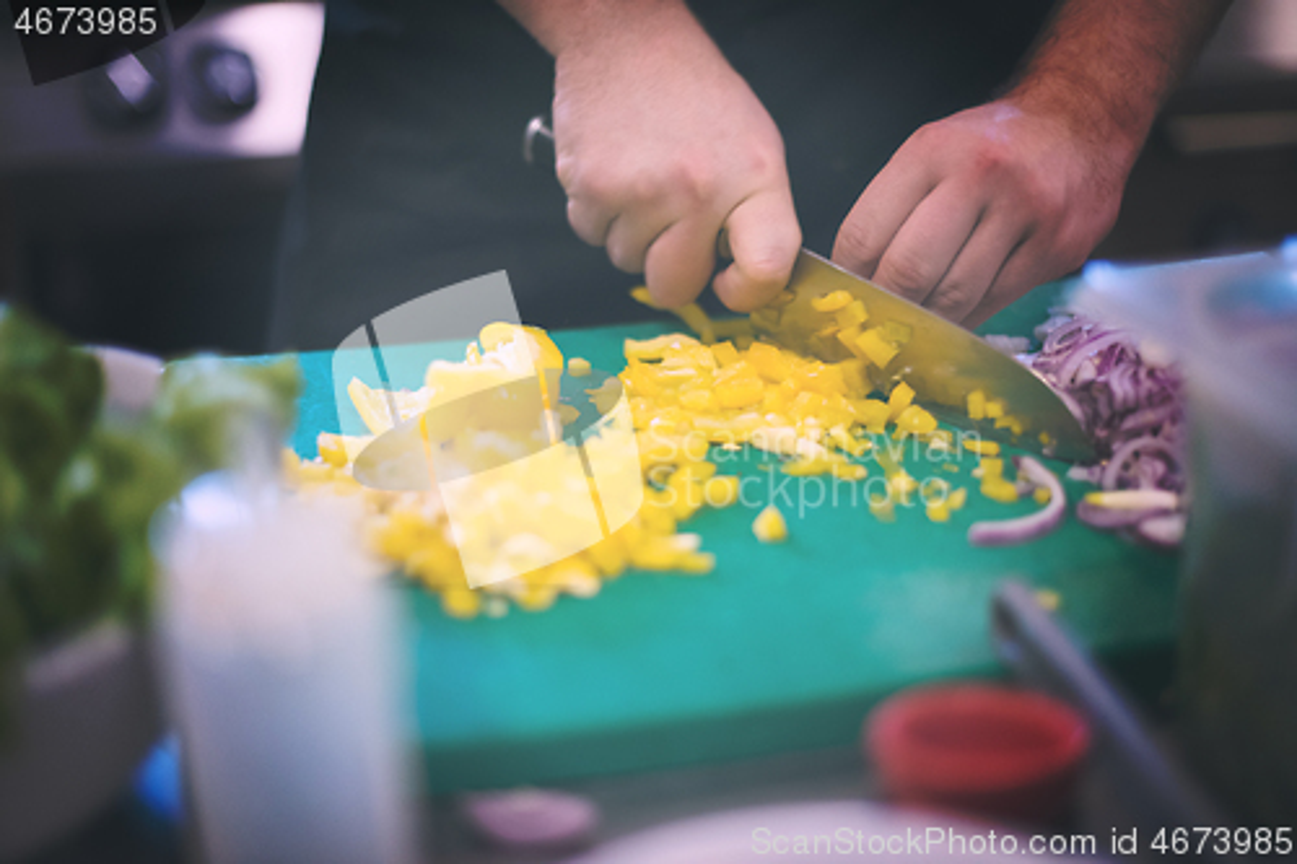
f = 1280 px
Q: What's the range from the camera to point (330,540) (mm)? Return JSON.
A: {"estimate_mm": 365}
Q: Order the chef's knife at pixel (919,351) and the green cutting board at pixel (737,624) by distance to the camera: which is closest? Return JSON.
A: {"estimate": "green cutting board"}
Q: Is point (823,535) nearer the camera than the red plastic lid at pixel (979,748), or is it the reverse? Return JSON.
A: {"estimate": "red plastic lid at pixel (979,748)"}
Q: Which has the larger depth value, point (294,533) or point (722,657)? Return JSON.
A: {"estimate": "point (722,657)"}
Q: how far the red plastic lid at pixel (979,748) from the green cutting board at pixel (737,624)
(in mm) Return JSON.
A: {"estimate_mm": 148}
